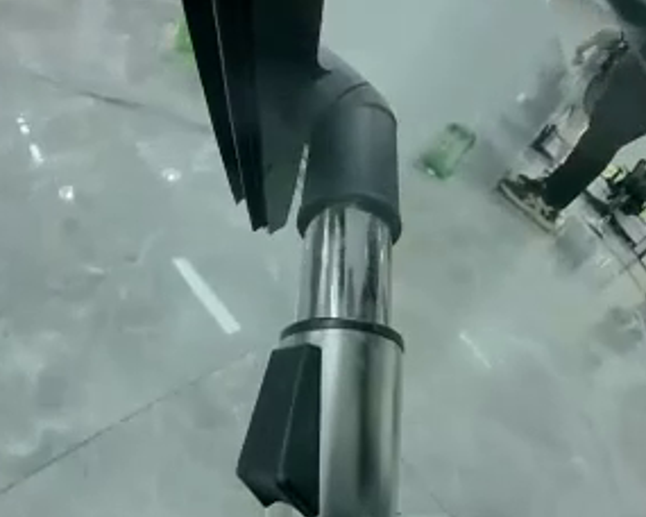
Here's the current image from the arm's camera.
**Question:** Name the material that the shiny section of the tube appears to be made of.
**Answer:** Polished metal

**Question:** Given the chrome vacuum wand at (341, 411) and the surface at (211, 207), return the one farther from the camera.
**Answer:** The surface at (211, 207)

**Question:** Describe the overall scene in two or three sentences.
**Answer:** A shiny tube with black fittings runs up the middle of the view above a smooth grey floor with light reflections. A person's leg in dark clothing and a shoe can be seen at the upper right, near some equipment. A blurry green item lies on the floor between the tube and the person.

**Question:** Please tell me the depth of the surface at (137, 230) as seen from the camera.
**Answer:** Approx. 375 millimetres

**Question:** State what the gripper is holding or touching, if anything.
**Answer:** No gripper fingers are clearly visible, so I can't tell whether it is holding or touching anything.

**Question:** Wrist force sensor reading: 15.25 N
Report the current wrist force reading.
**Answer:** 15.25 N

